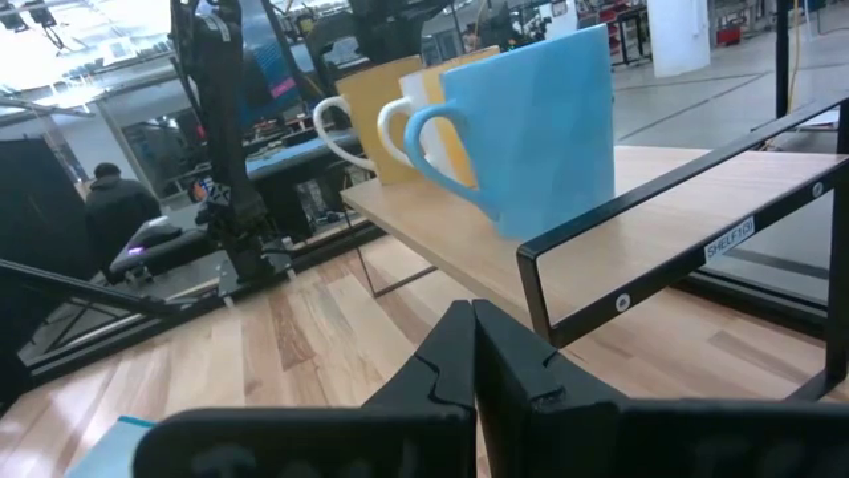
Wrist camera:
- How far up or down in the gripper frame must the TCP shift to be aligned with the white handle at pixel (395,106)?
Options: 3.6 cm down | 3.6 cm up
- 3.6 cm up
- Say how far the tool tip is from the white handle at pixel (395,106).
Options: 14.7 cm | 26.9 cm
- 26.9 cm
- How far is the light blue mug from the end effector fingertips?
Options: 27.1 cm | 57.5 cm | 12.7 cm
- 12.7 cm
